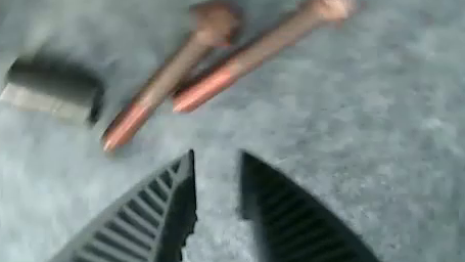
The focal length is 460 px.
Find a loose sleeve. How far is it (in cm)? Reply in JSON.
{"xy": [53, 89], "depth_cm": 16.6}
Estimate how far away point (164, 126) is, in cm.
17.6
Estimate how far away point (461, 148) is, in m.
0.173
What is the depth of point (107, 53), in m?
0.166
